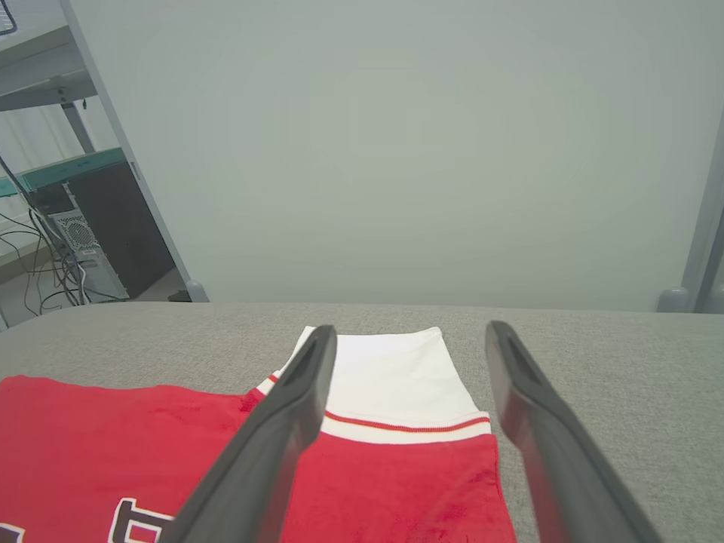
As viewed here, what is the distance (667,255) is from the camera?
1.526 feet

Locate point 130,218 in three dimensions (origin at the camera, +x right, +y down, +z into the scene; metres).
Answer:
(-0.669, -0.154, 1.144)

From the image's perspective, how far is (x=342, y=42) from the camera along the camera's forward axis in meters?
0.48

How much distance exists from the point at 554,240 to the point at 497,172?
13.3 centimetres

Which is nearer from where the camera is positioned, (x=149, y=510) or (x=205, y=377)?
(x=149, y=510)

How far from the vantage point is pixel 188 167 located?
0.65 m

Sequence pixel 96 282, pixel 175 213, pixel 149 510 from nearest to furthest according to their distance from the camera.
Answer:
pixel 149 510
pixel 175 213
pixel 96 282

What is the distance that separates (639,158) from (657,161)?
0.02m

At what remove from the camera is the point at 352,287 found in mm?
687

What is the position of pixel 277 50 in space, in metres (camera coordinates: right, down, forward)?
(-0.112, -0.297, 0.508)

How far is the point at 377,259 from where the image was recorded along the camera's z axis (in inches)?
25.15

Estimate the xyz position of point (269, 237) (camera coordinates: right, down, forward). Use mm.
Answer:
(-162, -61, 680)

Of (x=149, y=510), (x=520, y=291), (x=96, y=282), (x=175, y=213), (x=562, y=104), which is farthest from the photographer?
(x=96, y=282)

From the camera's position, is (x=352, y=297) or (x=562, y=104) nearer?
(x=562, y=104)

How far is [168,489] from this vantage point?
0.747 ft

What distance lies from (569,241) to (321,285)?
1.413 feet

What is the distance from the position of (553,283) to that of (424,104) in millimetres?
329

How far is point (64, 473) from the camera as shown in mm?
261

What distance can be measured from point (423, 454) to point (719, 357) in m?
0.23

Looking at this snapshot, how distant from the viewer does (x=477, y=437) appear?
0.21 m

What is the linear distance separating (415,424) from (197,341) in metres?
0.26

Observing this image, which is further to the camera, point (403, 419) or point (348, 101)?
point (348, 101)

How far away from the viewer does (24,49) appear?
0.68 m
